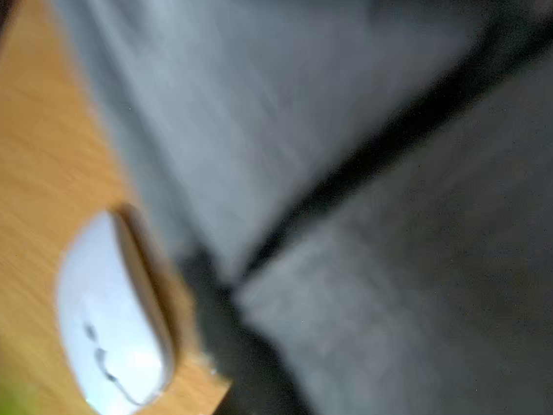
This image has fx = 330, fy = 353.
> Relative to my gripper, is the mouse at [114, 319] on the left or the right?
Pretty sure it's left.
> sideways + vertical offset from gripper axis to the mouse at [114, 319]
It's 10.2 cm to the left and 3.8 cm down in the gripper's frame.
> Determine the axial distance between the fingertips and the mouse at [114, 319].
Around 6.5 cm to go.
